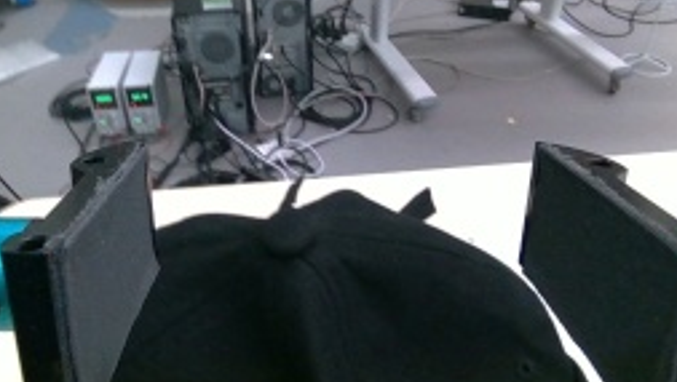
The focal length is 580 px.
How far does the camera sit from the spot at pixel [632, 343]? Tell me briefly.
Estimated at 0.09 m.
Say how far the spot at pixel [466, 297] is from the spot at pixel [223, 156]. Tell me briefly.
approx 1.30 m
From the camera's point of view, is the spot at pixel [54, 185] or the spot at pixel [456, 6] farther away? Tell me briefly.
I'd go with the spot at pixel [456, 6].
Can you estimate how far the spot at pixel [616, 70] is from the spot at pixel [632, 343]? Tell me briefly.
1.76 m
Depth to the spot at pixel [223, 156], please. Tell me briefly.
Approximately 1.44 m.
